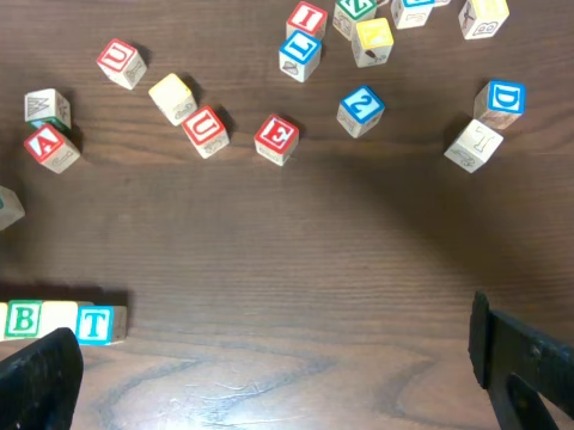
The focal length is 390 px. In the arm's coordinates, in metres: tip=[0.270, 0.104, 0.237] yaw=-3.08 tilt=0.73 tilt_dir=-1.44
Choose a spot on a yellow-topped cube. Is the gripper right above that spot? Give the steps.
Yellow-topped cube: at (371, 43)
Where the gripper would land: (285, 338)
Gap right in the image ≈ 0.082 m
Gap up in the image ≈ 0.265 m
Image right, in the arm's axes = (cos(yaw), sin(yaw)) = (cos(-3.08), sin(-3.08)) = (-0.998, -0.062)
Image up, in the arm's axes = (-sin(yaw), cos(yaw)) = (0.062, -0.998)
Move = gap right × image right + gap up × image up = 0.082 × (-0.998, -0.062) + 0.265 × (0.062, -0.998) = (-0.065, -0.270) m
Goal = tip + move = (0.270, 0.104) + (-0.065, -0.270) = (0.205, -0.166) m
Length of the move = √((-0.065)² + (-0.270)²) = 0.278 m
Lined up (within 0.02 m)? 0.278 ≥ 0.02, so no
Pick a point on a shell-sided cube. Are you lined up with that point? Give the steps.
Shell-sided cube: at (121, 63)
Where the gripper would land: (285, 338)
Gap right in the image ≈ -0.155 m
Gap up in the image ≈ 0.249 m
Image right, in the arm's axes = (cos(yaw), sin(yaw)) = (cos(-3.08), sin(-3.08)) = (-0.998, -0.062)
Image up, in the arm's axes = (-sin(yaw), cos(yaw)) = (0.062, -0.998)
Move = gap right × image right + gap up × image up = -0.155 × (-0.998, -0.062) + 0.249 × (0.062, -0.998) = (0.170, -0.239) m
Goal = tip + move = (0.270, 0.104) + (0.170, -0.239) = (0.440, -0.135) m
Length of the move = √(0.170² + (-0.239)²) = 0.293 m
Lined up (within 0.02 m)? 0.293 ≥ 0.02, so no
